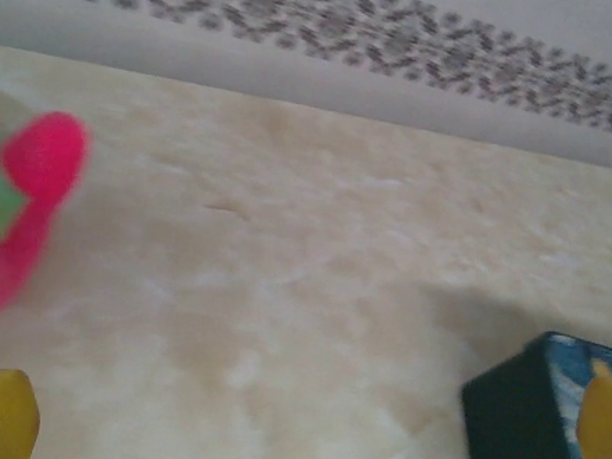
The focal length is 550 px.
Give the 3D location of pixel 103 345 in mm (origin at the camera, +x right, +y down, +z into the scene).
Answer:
(-100, 57, 271)

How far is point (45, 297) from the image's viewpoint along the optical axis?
0.272 metres

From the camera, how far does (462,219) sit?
447 millimetres

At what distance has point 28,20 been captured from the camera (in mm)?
356

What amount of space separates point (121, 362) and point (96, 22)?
0.774ft

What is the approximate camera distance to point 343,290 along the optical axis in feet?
1.161

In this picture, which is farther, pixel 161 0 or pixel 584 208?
pixel 584 208

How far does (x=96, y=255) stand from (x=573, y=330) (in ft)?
1.161

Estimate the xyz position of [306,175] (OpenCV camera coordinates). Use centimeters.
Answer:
(0.0, -4.0, 39.9)

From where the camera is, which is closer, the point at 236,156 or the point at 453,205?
the point at 236,156

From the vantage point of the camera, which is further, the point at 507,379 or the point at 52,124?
the point at 507,379

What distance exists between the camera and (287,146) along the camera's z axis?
40.8 cm

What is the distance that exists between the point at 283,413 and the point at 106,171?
0.175 meters

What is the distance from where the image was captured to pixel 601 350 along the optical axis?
308mm

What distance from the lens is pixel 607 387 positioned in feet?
0.291

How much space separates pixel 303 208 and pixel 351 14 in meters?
0.153

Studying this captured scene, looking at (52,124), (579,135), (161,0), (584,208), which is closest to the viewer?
(52,124)

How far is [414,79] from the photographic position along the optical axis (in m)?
0.468

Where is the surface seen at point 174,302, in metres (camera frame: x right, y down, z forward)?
(-0.072, 0.040, 0.300)

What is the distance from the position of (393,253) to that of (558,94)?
0.266m

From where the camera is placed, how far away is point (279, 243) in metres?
0.354

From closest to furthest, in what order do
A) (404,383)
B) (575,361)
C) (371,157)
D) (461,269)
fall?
(575,361), (404,383), (461,269), (371,157)
